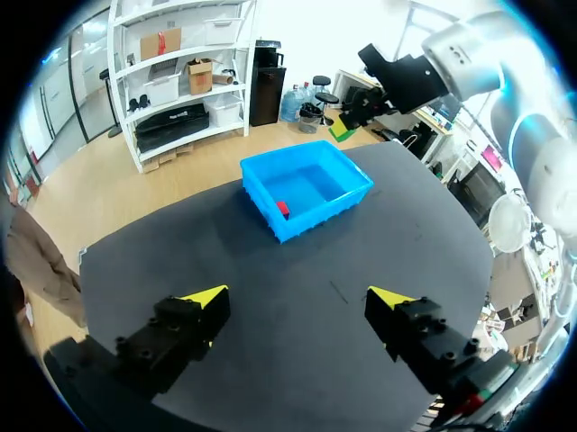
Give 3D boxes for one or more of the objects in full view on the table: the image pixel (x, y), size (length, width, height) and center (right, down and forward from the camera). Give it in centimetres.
1. blue plastic bin: [298, 188]; [23.9, 17.9, 7.3]; [3.8, -6.6, 38.2] cm

